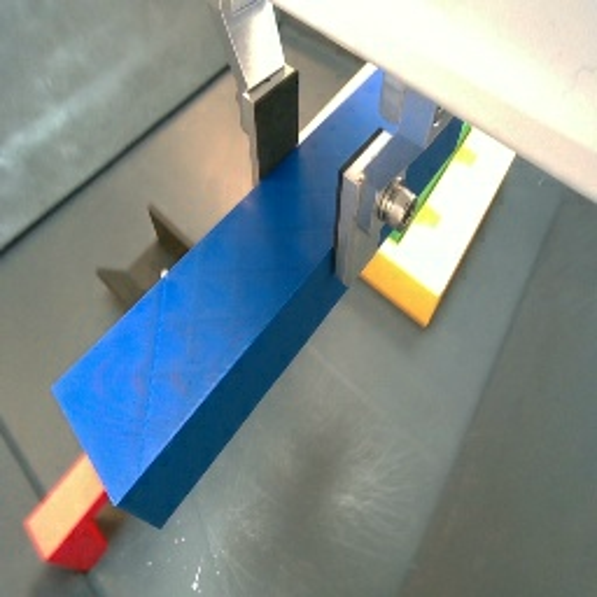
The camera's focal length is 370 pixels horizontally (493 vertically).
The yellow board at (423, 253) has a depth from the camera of 39.2 centimetres.
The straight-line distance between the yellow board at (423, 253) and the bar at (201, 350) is 33.3 centimetres.
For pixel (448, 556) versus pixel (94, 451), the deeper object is pixel (448, 556).
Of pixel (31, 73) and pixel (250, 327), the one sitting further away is pixel (31, 73).
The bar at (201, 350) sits 10.9 centimetres from the camera.
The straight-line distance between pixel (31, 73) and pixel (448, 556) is 63.5 centimetres.
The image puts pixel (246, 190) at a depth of 51.2 centimetres.
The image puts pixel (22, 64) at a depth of 47.0 centimetres.
